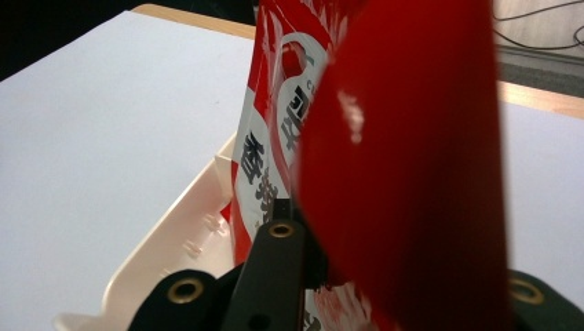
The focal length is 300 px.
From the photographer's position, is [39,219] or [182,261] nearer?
[182,261]

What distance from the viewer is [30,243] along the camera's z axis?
0.889 feet

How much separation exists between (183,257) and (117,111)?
0.24 meters

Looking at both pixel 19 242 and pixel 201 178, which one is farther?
pixel 19 242

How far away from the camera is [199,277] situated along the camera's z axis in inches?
2.38

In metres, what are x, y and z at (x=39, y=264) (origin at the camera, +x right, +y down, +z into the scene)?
(-0.218, 0.085, 0.257)

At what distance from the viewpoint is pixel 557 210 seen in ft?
0.76

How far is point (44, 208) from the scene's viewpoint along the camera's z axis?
29.3cm

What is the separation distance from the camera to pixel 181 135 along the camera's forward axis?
13.08 inches

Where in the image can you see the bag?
[386,159]

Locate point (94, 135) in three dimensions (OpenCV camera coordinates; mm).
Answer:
(-232, -35, 351)

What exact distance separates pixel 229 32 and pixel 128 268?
1.273ft

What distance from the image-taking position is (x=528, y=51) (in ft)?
4.28

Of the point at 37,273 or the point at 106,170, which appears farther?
the point at 106,170

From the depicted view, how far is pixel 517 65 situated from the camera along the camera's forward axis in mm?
1257

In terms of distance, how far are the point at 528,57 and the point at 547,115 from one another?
1326 mm

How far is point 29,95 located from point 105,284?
0.34 meters

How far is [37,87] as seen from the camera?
1.409 ft
